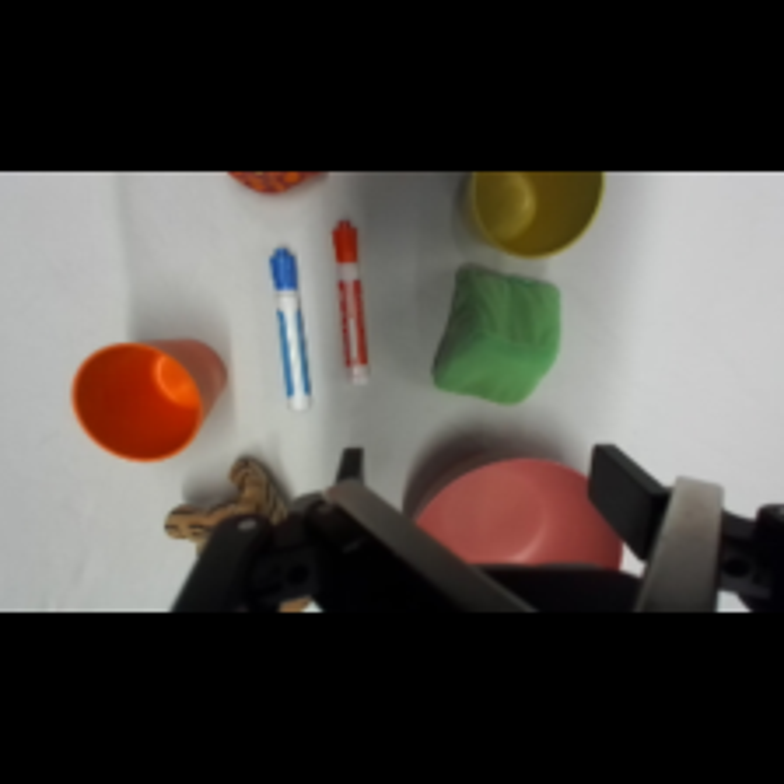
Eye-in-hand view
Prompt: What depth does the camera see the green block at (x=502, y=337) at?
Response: Looks like 30.1 centimeters.

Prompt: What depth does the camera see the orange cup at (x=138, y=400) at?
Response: Looks like 31.1 centimeters.

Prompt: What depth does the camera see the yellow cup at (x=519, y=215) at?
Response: Looks like 32.0 centimeters.

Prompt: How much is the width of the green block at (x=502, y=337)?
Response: Looks like 7.9 centimeters.

